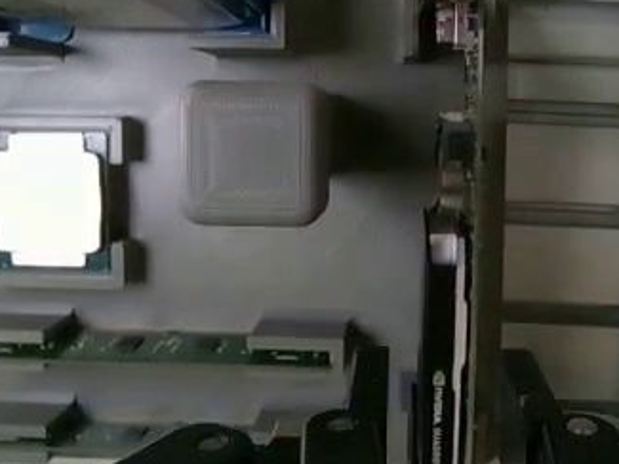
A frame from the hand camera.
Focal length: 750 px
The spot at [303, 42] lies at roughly 11 inches from the camera.
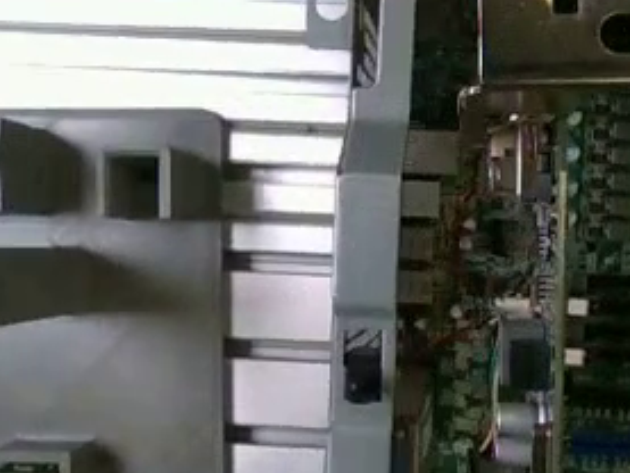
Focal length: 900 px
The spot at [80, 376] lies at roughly 16 inches from the camera.
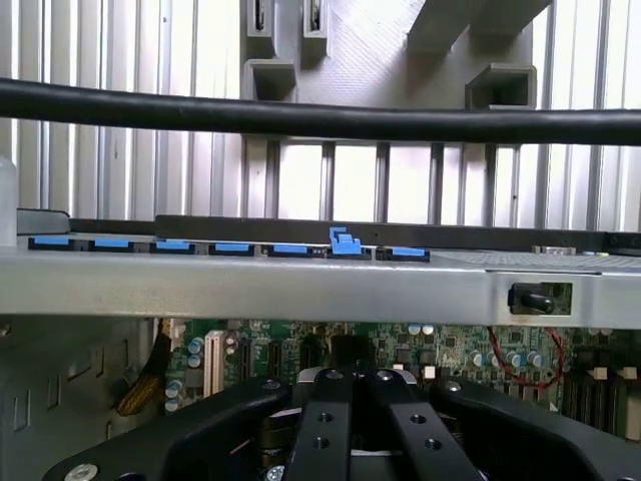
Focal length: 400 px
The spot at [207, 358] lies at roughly 10 inches from the camera.
